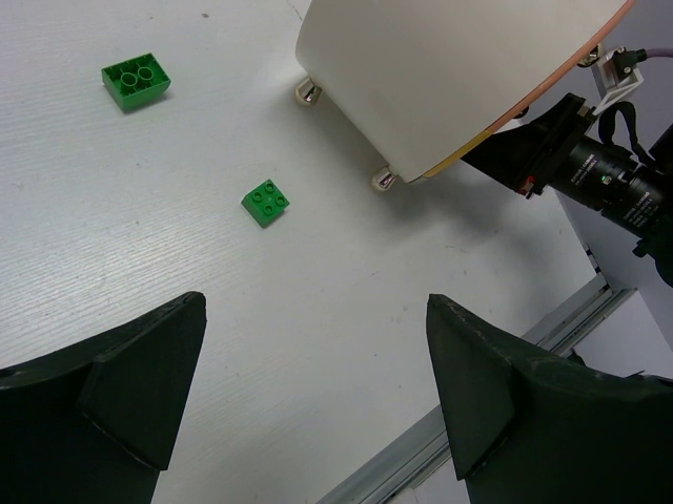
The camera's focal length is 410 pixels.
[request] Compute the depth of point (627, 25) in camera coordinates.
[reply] 51 cm
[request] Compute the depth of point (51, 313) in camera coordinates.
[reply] 32 cm
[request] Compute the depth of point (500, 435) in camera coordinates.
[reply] 8 cm
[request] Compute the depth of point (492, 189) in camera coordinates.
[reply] 55 cm
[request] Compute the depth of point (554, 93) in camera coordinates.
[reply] 60 cm
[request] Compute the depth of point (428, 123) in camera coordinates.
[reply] 33 cm
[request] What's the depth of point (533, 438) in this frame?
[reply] 7 cm
